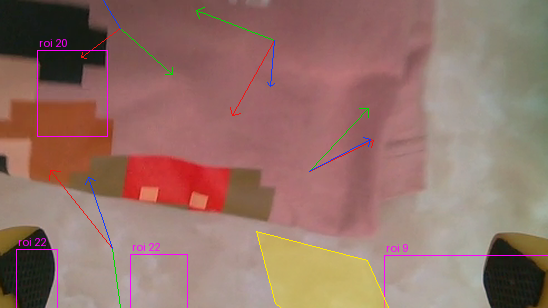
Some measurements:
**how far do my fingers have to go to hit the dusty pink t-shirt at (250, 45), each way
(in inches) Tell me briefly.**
Travel 0.3 in to the left, 0.3 in up and 4.3 in forward.

